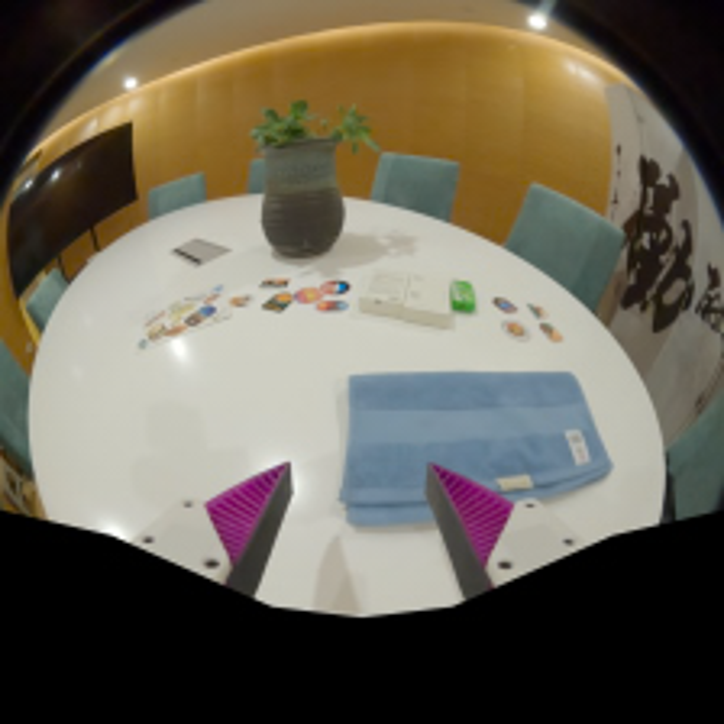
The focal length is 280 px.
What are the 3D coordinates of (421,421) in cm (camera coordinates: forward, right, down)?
(30.0, 6.5, 6.6)

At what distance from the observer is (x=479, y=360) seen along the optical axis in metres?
0.393

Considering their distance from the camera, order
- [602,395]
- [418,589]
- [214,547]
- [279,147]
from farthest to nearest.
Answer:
[279,147] > [602,395] > [418,589] > [214,547]

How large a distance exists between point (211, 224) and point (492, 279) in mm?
1068

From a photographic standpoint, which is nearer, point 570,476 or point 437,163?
point 570,476

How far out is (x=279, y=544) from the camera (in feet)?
0.706

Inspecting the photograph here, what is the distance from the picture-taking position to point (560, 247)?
2.702 ft

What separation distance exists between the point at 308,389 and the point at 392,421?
11.8cm

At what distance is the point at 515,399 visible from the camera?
1.041ft

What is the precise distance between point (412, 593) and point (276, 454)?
20.2cm

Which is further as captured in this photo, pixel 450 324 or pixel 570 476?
pixel 450 324

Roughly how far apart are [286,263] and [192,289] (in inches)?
9.12

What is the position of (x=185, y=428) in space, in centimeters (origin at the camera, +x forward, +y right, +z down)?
(30.0, -22.4, 8.5)

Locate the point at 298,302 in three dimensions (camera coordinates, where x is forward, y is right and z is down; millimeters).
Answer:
(496, -114, -106)

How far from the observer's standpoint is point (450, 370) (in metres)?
0.379

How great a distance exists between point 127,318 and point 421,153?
2.732 meters

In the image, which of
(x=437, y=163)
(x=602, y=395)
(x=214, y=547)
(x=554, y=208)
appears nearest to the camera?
(x=214, y=547)

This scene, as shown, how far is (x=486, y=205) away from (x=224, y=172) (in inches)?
116.44

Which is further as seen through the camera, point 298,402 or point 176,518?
point 298,402

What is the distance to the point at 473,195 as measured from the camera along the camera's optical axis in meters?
2.111

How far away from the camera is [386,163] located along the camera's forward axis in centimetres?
129.3

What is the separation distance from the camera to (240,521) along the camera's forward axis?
0.306ft

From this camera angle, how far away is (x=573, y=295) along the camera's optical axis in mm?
820
